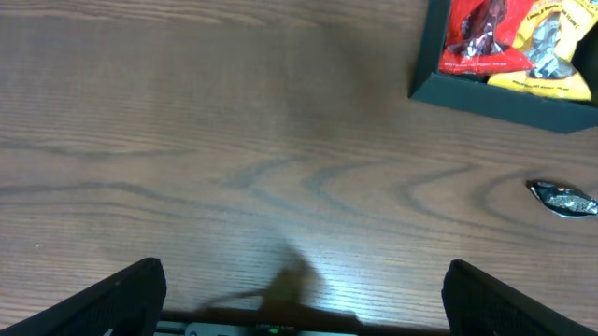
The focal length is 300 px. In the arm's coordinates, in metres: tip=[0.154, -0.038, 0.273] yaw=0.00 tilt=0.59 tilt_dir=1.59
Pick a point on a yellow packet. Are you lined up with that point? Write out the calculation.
Yellow packet: at (559, 21)
Spot straight below the gripper: (304, 226)
Gap right in the picture ≈ 0.294 m
Gap up in the picture ≈ 0.237 m
Picture right, in the arm's axes = (cos(yaw), sin(yaw)) = (cos(0.00), sin(0.00)) = (1.000, 0.000)
Picture up, in the arm's axes = (-sin(yaw), cos(yaw)) = (0.000, 1.000)
Move = gap right * picture right + gap up * picture up = 0.294 * (1.000, 0.000) + 0.237 * (0.000, 1.000) = (0.294, 0.237) m
New position = tip + move = (0.154, -0.038) + (0.294, 0.237) = (0.448, 0.199) m
Length of the move = sqrt(0.294^2 + 0.237^2) = 0.378 m
Lined up (within 0.02 m)? 0.378 >= 0.02, so no
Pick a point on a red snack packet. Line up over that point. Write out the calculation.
Red snack packet: at (484, 20)
Spot straight below the gripper: (304, 226)
Gap right in the picture ≈ 0.200 m
Gap up in the picture ≈ 0.230 m
Picture right, in the arm's axes = (cos(yaw), sin(yaw)) = (cos(0.00), sin(0.00)) = (1.000, 0.000)
Picture up, in the arm's axes = (-sin(yaw), cos(yaw)) = (0.000, 1.000)
Move = gap right * picture right + gap up * picture up = 0.200 * (1.000, 0.000) + 0.230 * (0.000, 1.000) = (0.200, 0.230) m
New position = tip + move = (0.154, -0.038) + (0.200, 0.230) = (0.354, 0.192) m
Length of the move = sqrt(0.200^2 + 0.230^2) = 0.305 m
Lined up before moving (within 0.02 m)? 0.305 >= 0.02, so no
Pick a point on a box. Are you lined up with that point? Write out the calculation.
Box: at (462, 92)
Spot straight below the gripper: (304, 226)
Gap right in the picture ≈ 0.177 m
Gap up in the picture ≈ 0.151 m
Picture right, in the arm's axes = (cos(yaw), sin(yaw)) = (cos(0.00), sin(0.00)) = (1.000, 0.000)
Picture up, in the arm's axes = (-sin(yaw), cos(yaw)) = (0.000, 1.000)
Move = gap right * picture right + gap up * picture up = 0.177 * (1.000, 0.000) + 0.151 * (0.000, 1.000) = (0.177, 0.151) m
New position = tip + move = (0.154, -0.038) + (0.177, 0.151) = (0.331, 0.113) m
Length of the move = sqrt(0.177^2 + 0.151^2) = 0.233 m
Lined up (within 0.02 m)? 0.233 >= 0.02, so no
